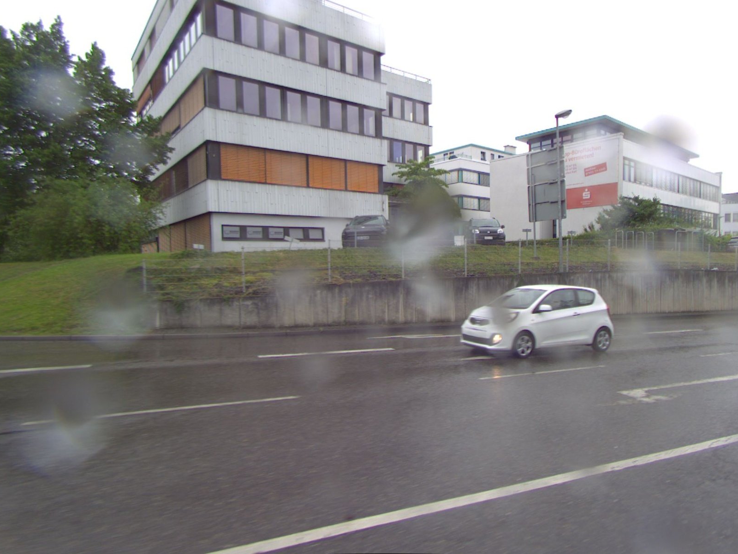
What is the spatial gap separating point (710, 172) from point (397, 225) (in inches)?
1864

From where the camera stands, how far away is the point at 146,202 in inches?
758

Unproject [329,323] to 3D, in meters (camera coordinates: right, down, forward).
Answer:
(-1.17, 1.33, 13.61)

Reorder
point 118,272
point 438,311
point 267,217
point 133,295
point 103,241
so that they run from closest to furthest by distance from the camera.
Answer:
point 133,295, point 118,272, point 438,311, point 103,241, point 267,217

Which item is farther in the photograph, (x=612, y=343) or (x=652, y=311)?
(x=652, y=311)

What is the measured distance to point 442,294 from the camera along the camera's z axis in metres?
15.3

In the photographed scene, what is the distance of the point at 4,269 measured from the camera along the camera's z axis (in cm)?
1572

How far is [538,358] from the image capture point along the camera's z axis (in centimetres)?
923

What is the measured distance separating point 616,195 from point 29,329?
40.9 meters

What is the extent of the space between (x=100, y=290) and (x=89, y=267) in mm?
1908

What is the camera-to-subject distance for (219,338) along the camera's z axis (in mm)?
12419

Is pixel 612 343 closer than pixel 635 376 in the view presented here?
No

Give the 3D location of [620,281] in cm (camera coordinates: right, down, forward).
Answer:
(1090, 19, 1917)

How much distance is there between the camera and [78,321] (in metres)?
11.8

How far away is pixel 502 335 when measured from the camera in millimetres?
9553

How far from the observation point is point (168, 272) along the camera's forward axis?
43.5 feet

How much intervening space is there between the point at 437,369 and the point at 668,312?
12.1 meters

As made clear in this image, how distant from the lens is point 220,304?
12.6m

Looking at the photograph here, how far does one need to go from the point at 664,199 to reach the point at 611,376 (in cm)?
4432

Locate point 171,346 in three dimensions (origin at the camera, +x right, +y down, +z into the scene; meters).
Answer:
(-5.17, 1.74, 12.17)

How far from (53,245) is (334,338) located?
11548 millimetres

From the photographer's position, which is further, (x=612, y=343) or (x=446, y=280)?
(x=446, y=280)

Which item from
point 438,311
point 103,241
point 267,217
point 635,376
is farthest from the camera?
point 267,217
